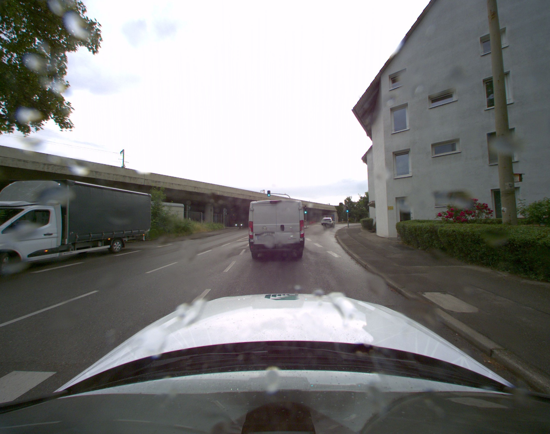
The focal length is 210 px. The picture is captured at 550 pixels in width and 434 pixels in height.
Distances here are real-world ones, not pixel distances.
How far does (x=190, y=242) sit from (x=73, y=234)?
6839 mm

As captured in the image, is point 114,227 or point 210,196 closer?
point 114,227

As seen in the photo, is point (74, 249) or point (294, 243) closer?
point (294, 243)

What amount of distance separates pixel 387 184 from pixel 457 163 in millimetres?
3317

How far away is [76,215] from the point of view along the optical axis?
8383mm

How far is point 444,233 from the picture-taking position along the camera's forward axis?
21.2 ft

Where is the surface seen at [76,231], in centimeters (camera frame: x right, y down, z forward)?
(-826, 62, 840)

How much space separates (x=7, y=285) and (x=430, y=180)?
17.7 metres

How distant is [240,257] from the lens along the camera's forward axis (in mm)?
8219

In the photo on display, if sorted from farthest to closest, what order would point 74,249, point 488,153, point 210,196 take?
1. point 210,196
2. point 488,153
3. point 74,249

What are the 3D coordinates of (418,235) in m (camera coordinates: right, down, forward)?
(5.56, 0.76, 8.17)

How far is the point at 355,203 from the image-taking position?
3067 inches

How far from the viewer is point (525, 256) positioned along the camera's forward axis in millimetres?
4320

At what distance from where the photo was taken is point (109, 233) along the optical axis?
995cm

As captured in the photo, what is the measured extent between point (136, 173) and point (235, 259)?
25.3 m

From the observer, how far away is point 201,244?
13331 millimetres

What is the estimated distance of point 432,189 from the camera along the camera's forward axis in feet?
36.5

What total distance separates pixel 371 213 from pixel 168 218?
2293cm

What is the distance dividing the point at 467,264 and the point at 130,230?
14.6m

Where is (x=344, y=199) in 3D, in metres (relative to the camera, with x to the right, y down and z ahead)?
(25.58, -6.15, 79.79)

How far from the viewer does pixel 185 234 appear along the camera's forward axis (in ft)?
64.6

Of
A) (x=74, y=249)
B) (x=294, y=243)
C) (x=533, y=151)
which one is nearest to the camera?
(x=294, y=243)

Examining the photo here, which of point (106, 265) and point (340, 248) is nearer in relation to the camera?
point (106, 265)
